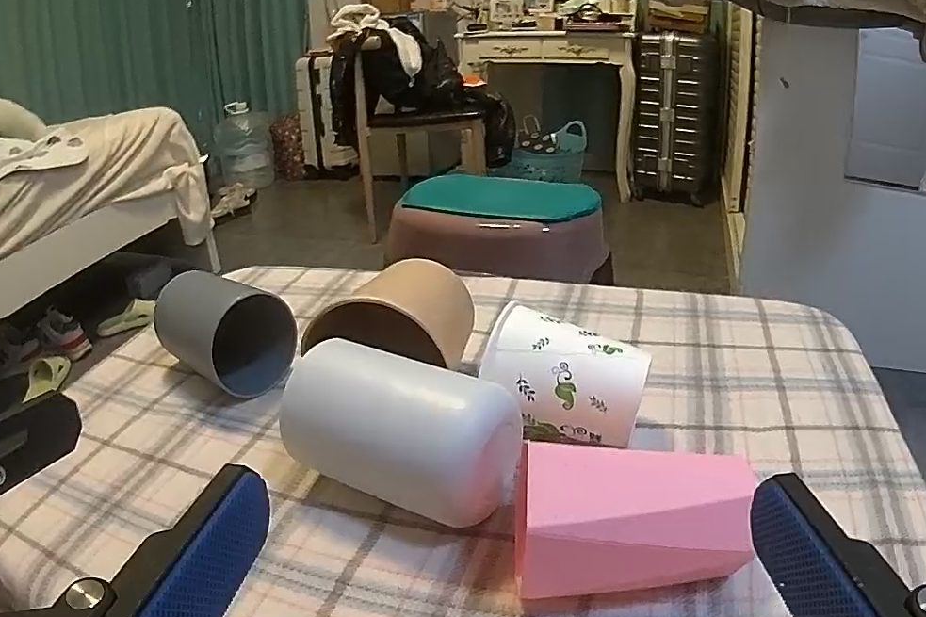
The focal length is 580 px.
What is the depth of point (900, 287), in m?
1.13
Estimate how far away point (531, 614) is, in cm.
21.7
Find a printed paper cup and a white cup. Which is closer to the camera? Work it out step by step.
Printed paper cup: at (572, 380), depth ~ 28.8 cm
White cup: at (430, 439), depth ~ 23.7 cm
Comparison: 23.7 < 28.8
Closer to the camera: white cup
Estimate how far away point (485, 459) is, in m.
0.24
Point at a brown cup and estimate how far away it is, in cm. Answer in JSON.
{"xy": [415, 312], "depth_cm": 29.6}
